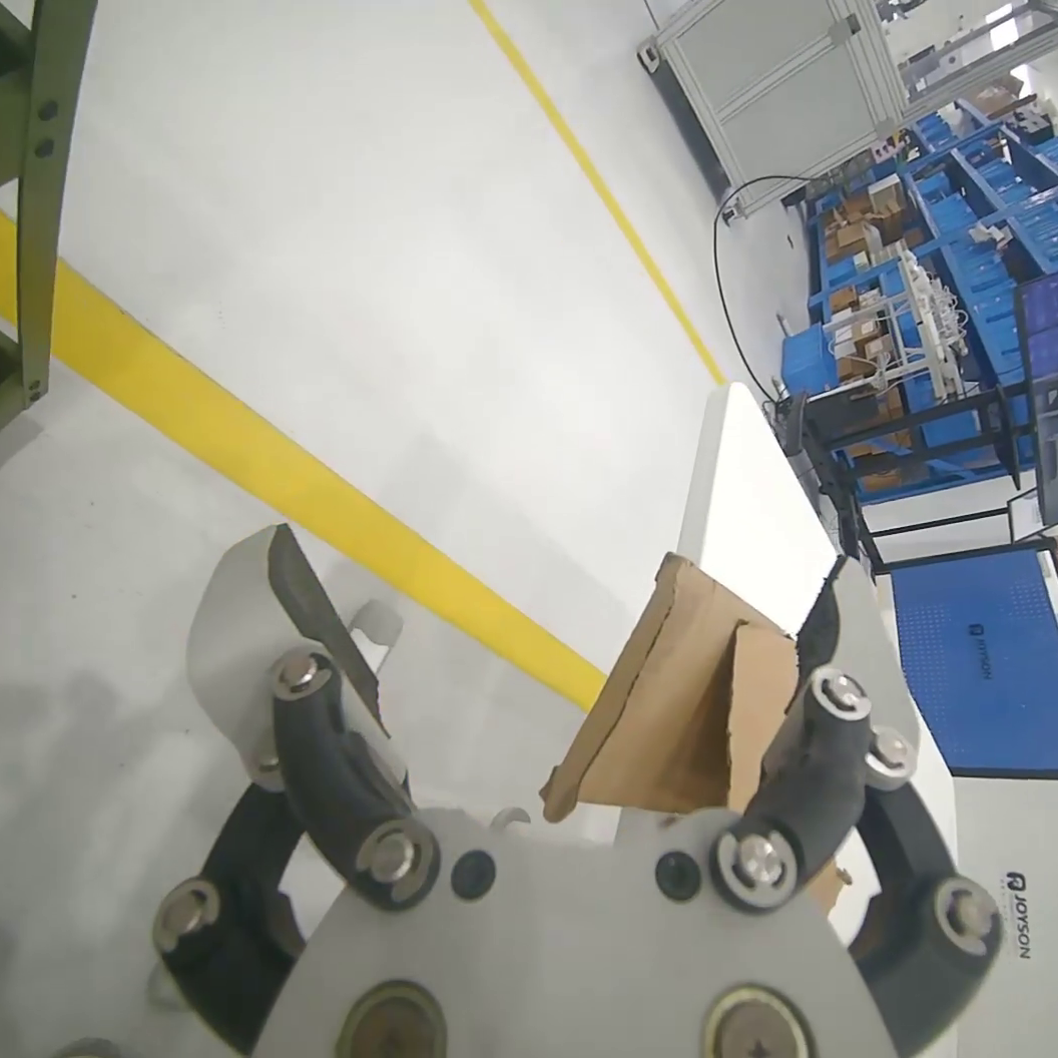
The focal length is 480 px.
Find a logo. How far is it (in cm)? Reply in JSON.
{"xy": [974, 629], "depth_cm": 304.7}
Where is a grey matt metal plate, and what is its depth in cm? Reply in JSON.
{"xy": [573, 957], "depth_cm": 5.1}
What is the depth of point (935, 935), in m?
0.06
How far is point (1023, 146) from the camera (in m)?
3.48
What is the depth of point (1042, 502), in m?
2.25
